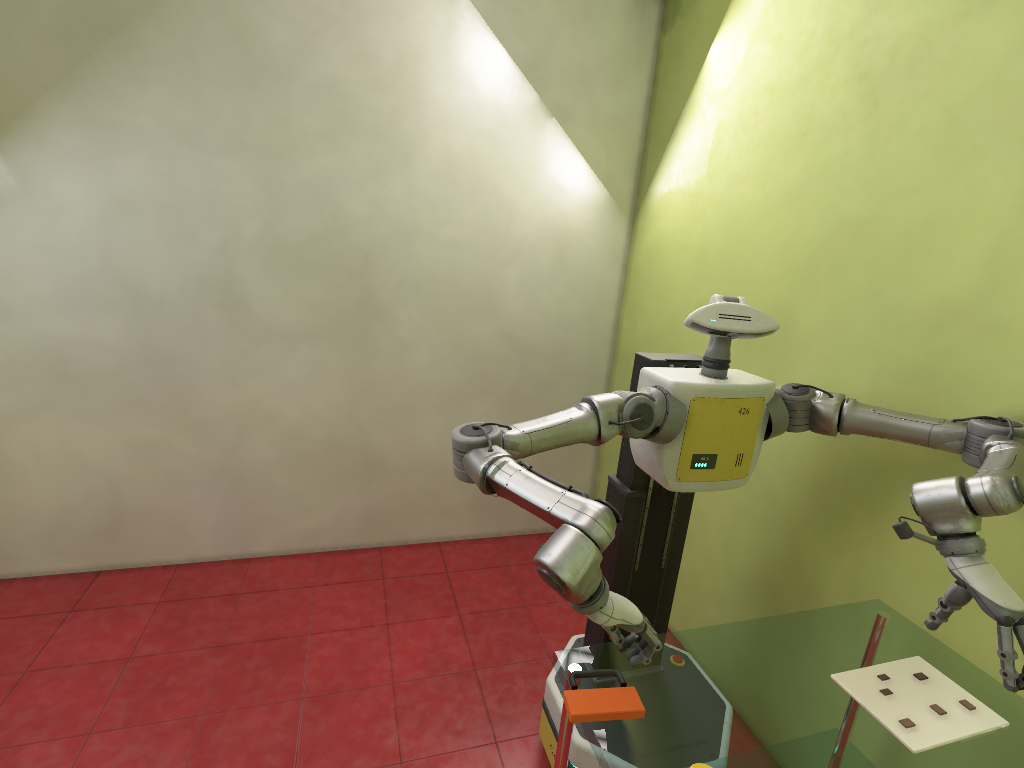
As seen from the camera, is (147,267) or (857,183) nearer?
(857,183)

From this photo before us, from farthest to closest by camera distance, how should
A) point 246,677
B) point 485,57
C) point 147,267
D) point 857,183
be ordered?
point 485,57 → point 147,267 → point 246,677 → point 857,183

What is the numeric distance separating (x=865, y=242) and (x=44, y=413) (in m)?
2.946

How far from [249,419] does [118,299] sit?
2.207ft

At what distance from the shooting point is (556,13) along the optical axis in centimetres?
217.9

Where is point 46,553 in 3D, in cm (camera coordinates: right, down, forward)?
(-198.3, 72.2, 216.3)

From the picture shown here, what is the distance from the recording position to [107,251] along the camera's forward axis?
76.48 inches

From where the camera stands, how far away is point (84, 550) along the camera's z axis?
2.204 meters

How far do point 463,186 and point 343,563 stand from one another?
1856 millimetres

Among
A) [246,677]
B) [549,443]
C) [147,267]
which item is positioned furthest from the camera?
[147,267]

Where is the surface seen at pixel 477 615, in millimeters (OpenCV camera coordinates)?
(-149, 999, 2191)

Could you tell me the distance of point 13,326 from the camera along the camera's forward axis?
1920 millimetres

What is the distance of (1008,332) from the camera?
42.75 inches

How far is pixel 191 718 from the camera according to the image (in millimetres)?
1618

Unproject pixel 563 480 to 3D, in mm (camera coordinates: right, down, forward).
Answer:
(287, 538, 2830)

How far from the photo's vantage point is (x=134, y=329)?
80.20 inches

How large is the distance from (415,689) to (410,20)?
2.547 meters

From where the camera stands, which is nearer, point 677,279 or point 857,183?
point 857,183

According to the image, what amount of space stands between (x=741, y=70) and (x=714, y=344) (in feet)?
4.130

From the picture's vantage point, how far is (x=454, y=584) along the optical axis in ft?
7.799

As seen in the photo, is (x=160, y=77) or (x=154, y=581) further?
(x=154, y=581)

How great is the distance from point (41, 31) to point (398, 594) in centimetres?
246.4

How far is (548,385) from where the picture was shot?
2645 mm
